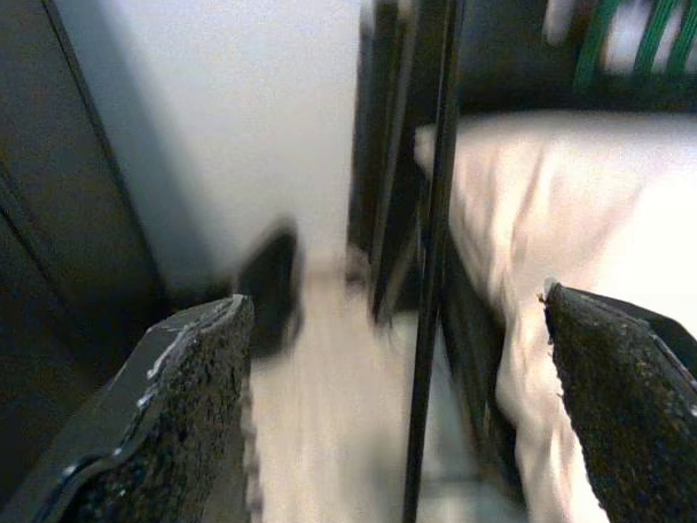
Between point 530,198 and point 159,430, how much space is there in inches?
17.64

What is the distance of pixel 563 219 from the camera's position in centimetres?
41.8

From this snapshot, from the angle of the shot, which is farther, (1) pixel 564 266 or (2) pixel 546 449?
(1) pixel 564 266

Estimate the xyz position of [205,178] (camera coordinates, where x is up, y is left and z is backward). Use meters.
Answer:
(0.143, 0.245, -0.807)

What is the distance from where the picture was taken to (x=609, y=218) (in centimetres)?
39.0

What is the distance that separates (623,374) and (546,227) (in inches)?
15.05

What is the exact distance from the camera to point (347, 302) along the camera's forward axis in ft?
3.519

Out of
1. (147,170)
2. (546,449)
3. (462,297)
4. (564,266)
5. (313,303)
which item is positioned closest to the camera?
(546,449)

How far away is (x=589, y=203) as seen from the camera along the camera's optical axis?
0.414 metres

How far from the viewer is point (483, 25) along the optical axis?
0.408m

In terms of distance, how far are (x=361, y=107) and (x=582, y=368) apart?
716 mm

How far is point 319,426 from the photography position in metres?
0.865

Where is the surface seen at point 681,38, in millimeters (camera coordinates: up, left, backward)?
(185, -277, -381)

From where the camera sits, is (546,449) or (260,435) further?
(260,435)

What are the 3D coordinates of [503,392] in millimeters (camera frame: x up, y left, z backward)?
(-106, -125, -371)

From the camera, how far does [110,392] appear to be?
6.4 cm

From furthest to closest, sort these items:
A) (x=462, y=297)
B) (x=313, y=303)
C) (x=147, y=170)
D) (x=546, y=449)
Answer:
(x=313, y=303) > (x=147, y=170) > (x=462, y=297) > (x=546, y=449)

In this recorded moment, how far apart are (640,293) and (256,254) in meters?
0.706

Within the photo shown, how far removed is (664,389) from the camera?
6.4 cm

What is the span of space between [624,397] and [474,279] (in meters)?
0.439

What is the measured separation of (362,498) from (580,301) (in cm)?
80.1

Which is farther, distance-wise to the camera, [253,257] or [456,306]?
[253,257]

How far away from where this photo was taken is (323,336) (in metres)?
1.002
